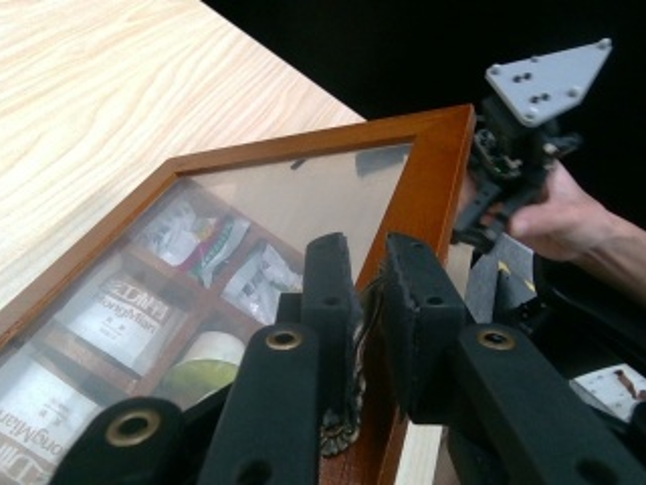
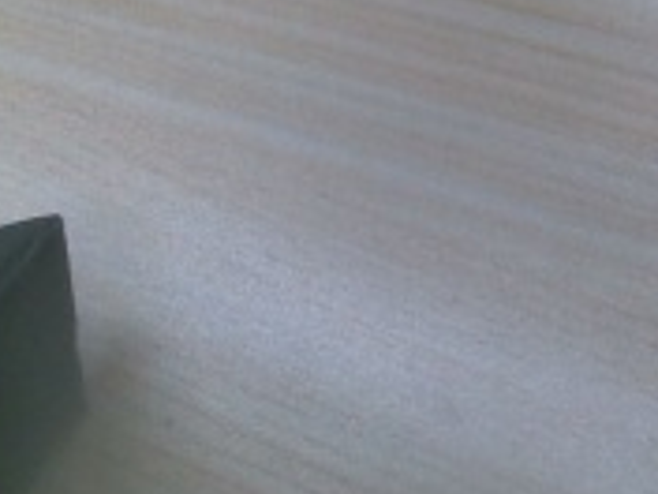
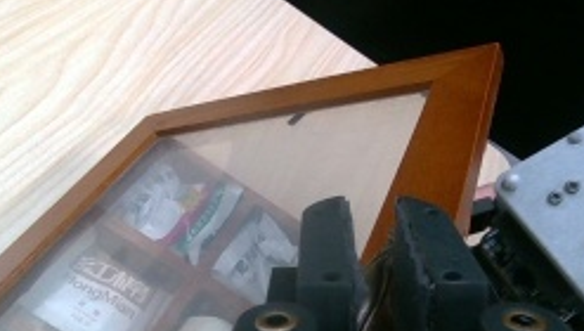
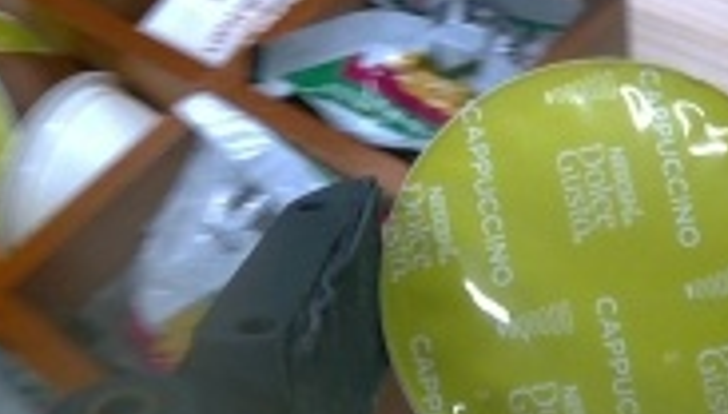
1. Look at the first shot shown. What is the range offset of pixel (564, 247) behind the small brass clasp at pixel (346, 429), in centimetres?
Pixel (564, 247) is 28.5 cm farther back.
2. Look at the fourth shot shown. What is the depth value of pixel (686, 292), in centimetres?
Estimated at 8.7 cm.
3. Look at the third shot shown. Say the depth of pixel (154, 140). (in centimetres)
Pixel (154, 140) sits about 29.4 cm away.
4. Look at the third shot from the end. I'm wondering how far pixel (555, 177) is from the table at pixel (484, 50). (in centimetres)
It comes to 2.4 cm.
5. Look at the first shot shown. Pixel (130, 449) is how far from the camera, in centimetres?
I'd say 5.4 cm.
